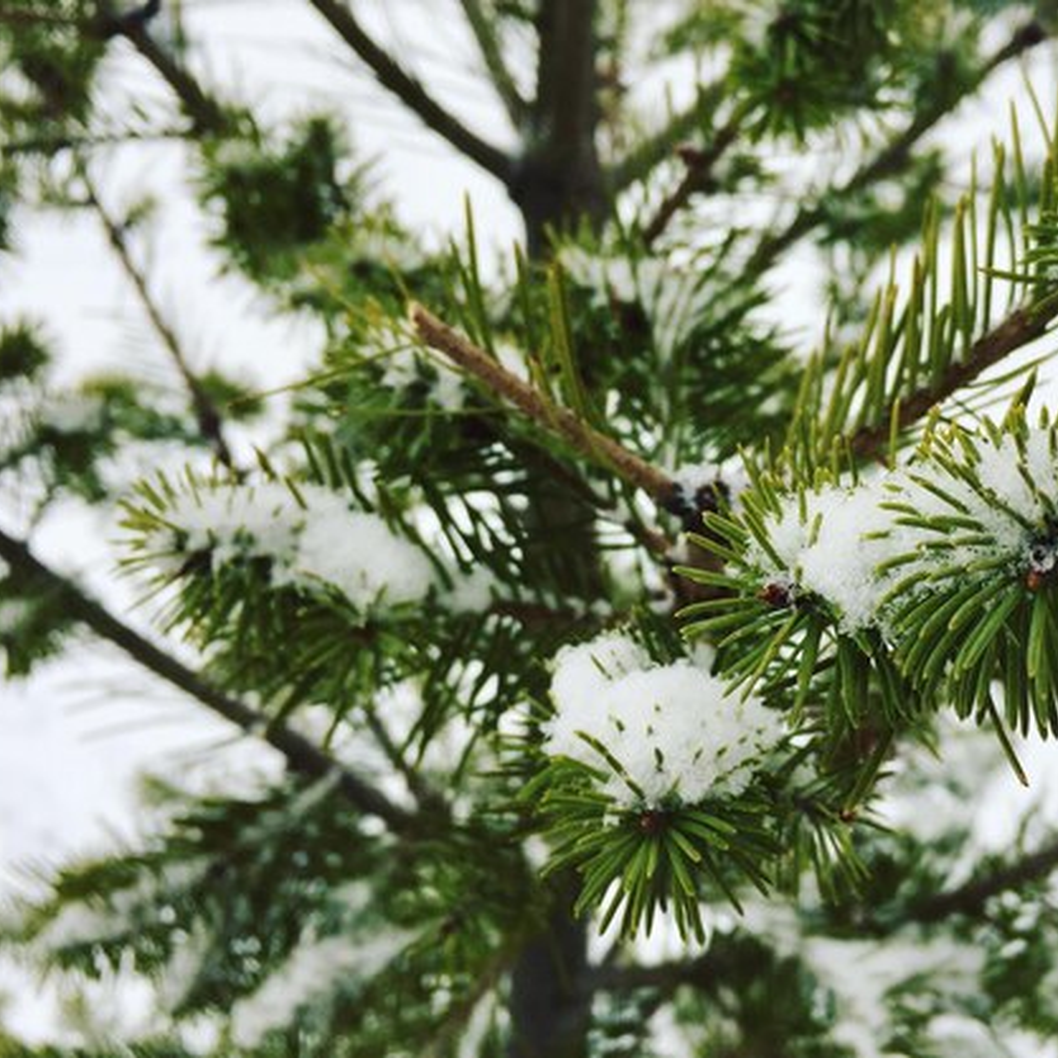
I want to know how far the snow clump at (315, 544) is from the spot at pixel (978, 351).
About 0.19m.

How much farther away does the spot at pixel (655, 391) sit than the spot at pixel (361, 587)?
Something like 0.06m.

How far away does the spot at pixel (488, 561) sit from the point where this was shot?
I'd estimate 0.42m.

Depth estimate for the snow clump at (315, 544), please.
The snow clump at (315, 544) sits about 0.39m away.

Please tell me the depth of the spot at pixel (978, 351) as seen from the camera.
I'd estimate 0.34m.

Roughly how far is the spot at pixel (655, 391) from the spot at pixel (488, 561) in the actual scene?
roughly 0.07m

